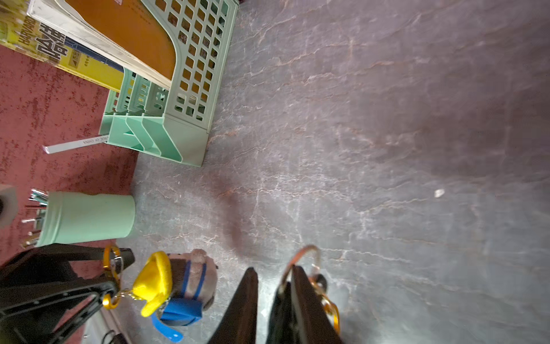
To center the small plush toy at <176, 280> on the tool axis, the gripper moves 4 in to the left and 4 in down.
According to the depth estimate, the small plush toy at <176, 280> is 8 in from the camera.
